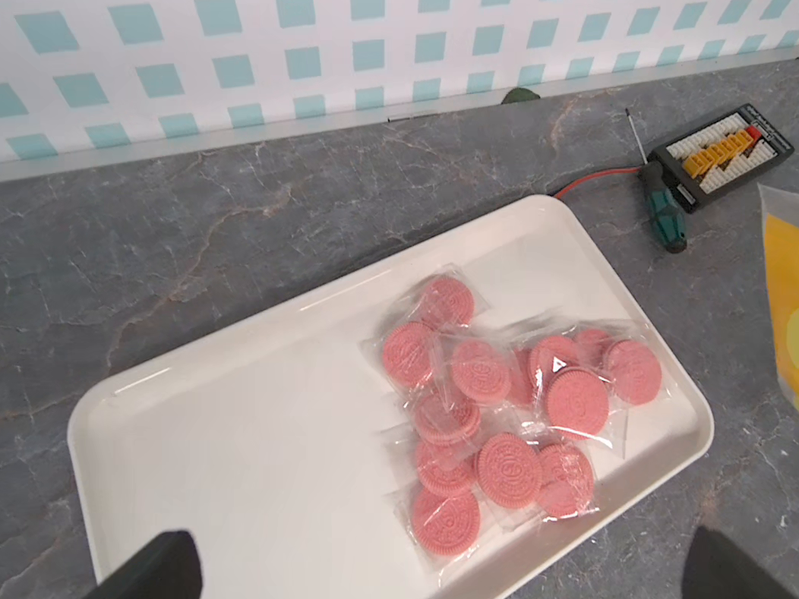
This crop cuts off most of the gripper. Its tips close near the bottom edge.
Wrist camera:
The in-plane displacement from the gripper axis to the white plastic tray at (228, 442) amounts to 5.4 in to the left and 6.2 in down.
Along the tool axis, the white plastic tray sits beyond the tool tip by 7.6 in.
